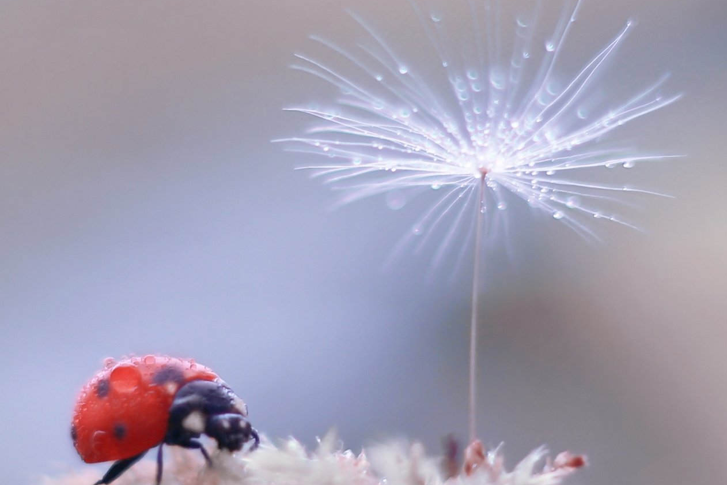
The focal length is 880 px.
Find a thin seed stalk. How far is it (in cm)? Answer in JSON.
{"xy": [473, 299], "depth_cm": 3.0}
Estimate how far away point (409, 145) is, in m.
0.035
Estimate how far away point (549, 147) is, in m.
0.034
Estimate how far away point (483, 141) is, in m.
0.034
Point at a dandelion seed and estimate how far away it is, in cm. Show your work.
Location: (474, 130)
Opposite edges: (279, 141), (667, 157)
Apparent span = sqrt((667 - 279)^2 + (157 - 141)^2) = 388 px
Real span ≈ 1.6 cm
Distance = focal length * real span / apparent span = 880 * 1.6 / 388 = 3.6 cm
